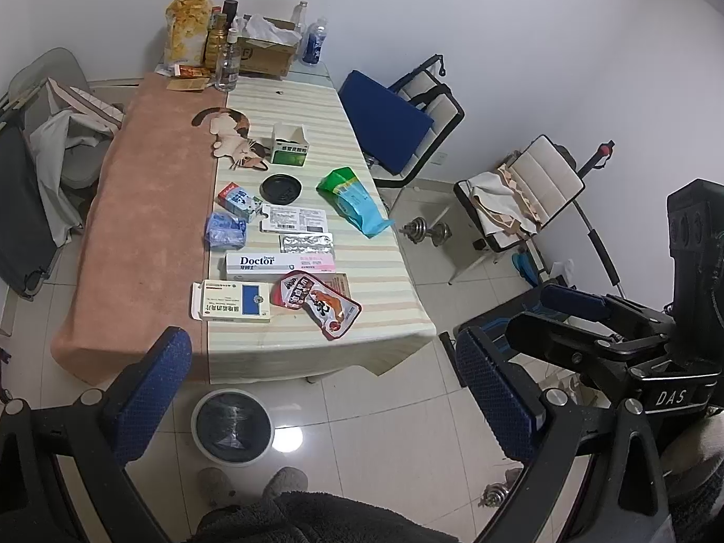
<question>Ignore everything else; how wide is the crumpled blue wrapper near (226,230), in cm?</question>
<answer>around 8.2 centimetres</answer>
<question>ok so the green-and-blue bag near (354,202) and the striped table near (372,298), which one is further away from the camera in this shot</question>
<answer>the green-and-blue bag</answer>
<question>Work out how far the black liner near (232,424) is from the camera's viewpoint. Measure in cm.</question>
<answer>around 96.5 centimetres</answer>
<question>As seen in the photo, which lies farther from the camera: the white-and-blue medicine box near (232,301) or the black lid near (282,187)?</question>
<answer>the black lid</answer>
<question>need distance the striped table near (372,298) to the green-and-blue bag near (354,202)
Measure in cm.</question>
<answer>around 23.3 centimetres</answer>
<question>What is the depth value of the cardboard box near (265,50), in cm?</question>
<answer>around 92.7 centimetres</answer>
